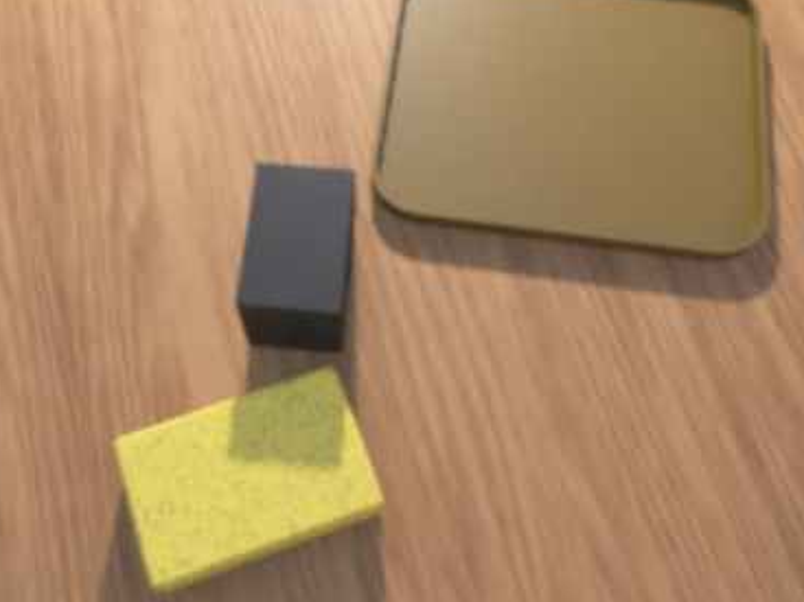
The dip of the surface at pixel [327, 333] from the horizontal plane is 90 deg.
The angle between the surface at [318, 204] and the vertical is 90 deg.
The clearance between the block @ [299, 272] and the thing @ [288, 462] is 1.6 centimetres.
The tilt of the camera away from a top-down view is 22 deg.
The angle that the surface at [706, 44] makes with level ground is 0 deg.
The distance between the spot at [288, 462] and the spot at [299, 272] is 8.7 centimetres.
